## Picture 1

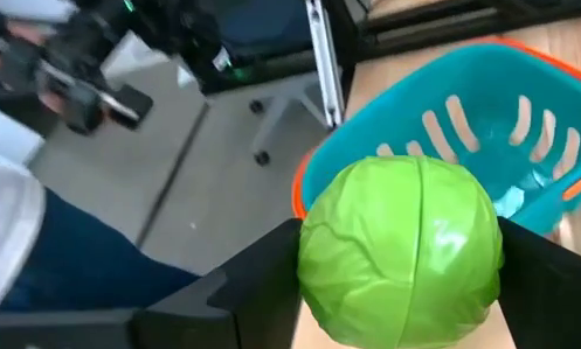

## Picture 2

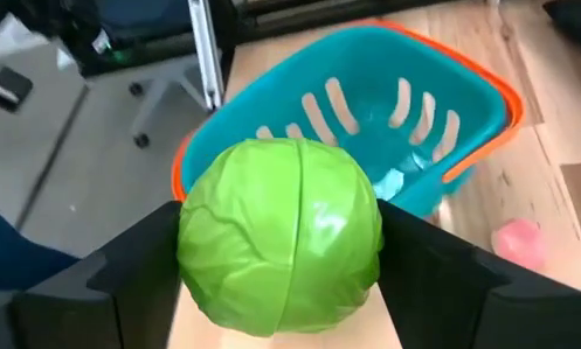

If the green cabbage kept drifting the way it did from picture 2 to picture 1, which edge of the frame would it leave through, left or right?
Right.

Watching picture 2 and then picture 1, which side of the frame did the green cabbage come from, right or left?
Left.

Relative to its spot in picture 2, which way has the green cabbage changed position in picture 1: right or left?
Right.

